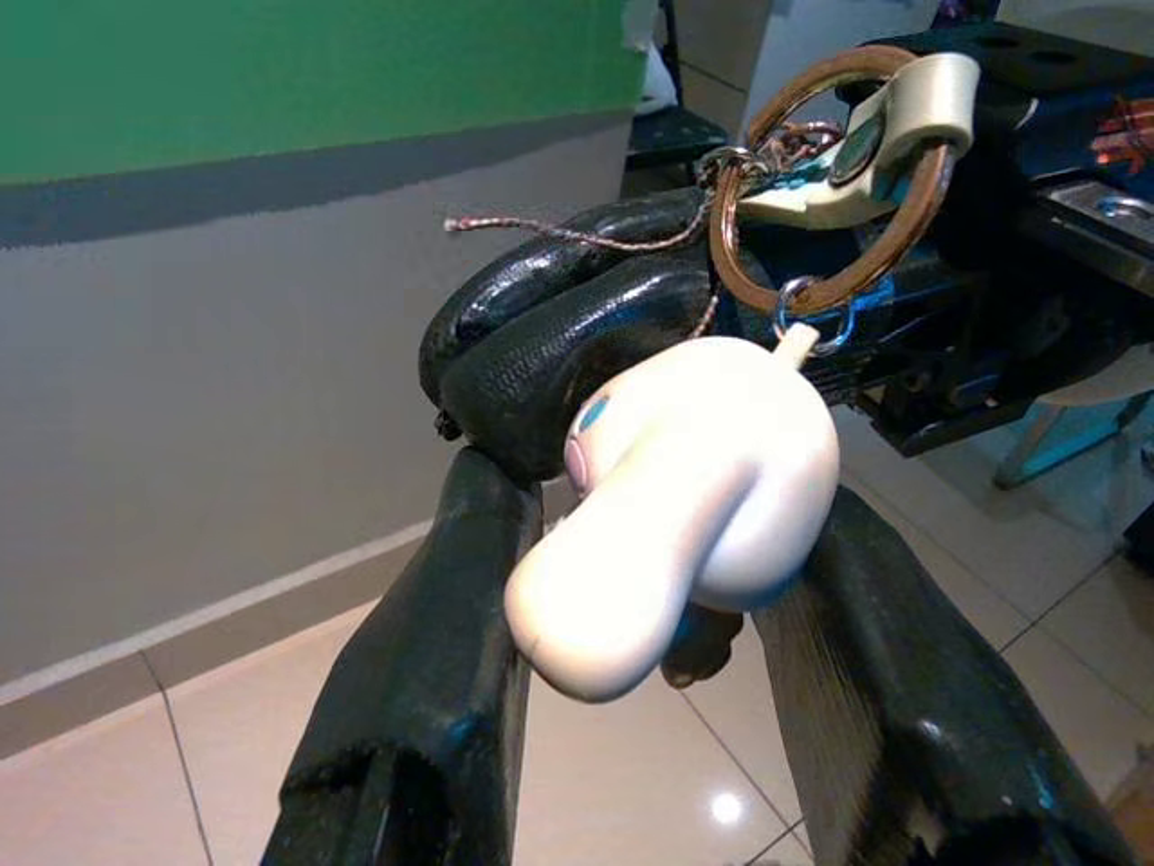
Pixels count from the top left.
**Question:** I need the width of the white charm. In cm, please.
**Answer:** approx. 3.7 cm

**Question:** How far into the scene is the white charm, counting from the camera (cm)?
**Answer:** approx. 6.5 cm

